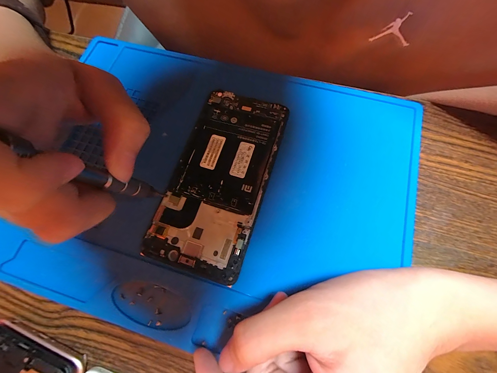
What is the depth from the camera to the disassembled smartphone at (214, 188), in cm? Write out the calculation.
Edge pixels: (244, 96), (185, 271)
Physical size across the view ~ 14.6 cm
Size in the image = sqrt((244 - 185)**2 + (271 - 96)**2) = 185 px
Focal length ~ 220 px
Depth = focal length * physical size / size in the image = 220 * 14.6 / 185 = 17.4 cm
